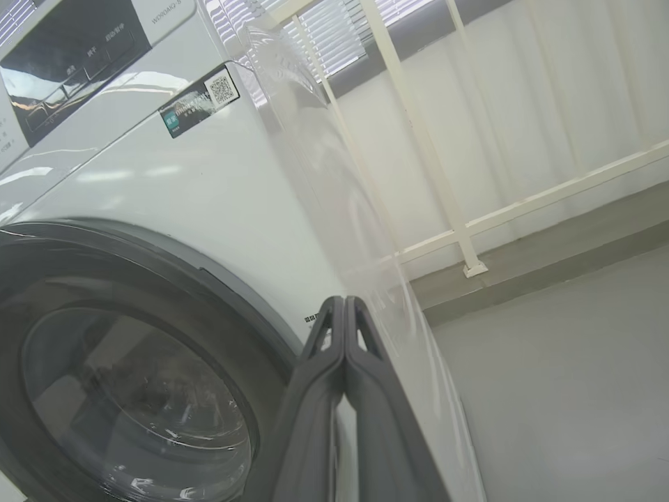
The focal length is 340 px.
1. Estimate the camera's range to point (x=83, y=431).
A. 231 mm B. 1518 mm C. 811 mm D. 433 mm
D
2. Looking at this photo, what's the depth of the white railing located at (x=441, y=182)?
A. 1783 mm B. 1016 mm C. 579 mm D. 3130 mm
B
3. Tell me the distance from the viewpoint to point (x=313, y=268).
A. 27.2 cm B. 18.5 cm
A
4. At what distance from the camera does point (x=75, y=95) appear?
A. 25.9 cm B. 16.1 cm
A
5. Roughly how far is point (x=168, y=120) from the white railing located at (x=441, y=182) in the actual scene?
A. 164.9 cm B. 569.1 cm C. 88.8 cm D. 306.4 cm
C
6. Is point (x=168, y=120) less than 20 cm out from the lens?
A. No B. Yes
A
